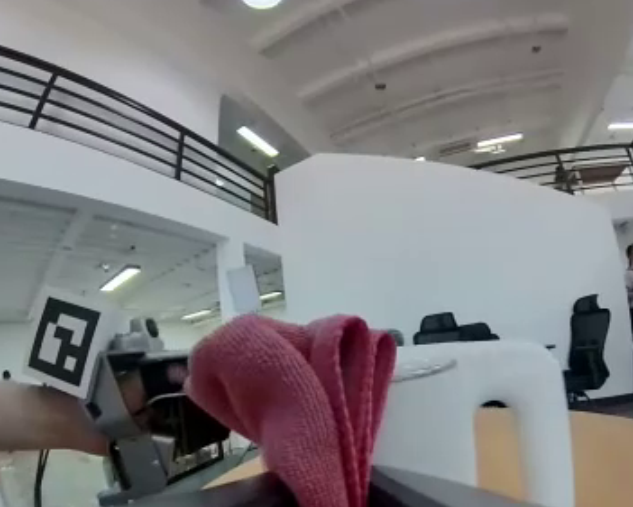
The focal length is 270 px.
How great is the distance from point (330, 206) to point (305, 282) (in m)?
1.04

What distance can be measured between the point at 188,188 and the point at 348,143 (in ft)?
18.05

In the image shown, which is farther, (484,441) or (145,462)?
(484,441)

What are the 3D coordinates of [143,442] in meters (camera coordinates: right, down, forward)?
(-0.127, 0.123, 0.145)

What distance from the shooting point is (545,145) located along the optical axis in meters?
6.36

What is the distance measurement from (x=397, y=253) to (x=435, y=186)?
90.8cm

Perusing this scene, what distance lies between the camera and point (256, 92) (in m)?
4.72

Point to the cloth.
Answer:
[303, 401]

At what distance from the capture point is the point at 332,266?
3.42 metres

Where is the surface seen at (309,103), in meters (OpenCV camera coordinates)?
(-0.194, -3.431, 6.236)

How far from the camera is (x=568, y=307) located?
2.09 meters

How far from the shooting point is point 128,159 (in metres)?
2.59

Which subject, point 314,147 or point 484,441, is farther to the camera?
point 314,147

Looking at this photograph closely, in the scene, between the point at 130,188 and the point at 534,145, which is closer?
the point at 130,188

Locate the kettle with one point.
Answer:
(480, 401)

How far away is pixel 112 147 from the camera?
8.040 feet

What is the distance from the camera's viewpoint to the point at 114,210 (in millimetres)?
2269

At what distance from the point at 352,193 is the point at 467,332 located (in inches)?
85.33

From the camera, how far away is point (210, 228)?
3016mm
